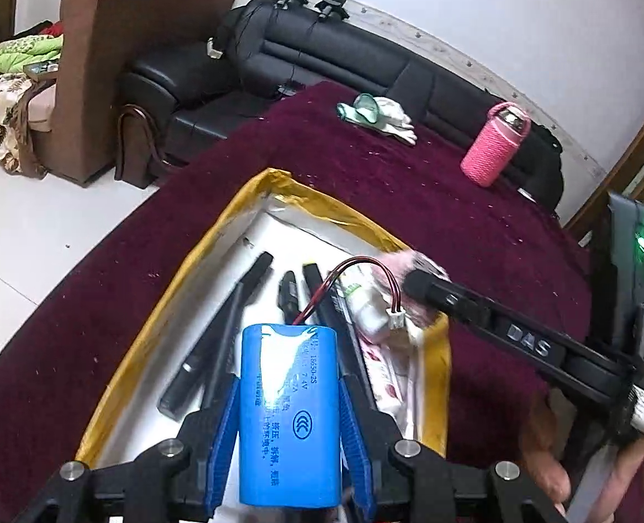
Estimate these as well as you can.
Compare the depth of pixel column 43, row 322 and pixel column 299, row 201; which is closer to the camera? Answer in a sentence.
I'd say pixel column 43, row 322.
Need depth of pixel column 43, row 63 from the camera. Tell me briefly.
About 1.016 metres from the camera.
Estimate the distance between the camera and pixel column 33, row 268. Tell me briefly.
Estimated at 0.873 metres.
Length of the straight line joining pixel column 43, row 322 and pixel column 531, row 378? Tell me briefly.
Straight line: 0.461 metres.
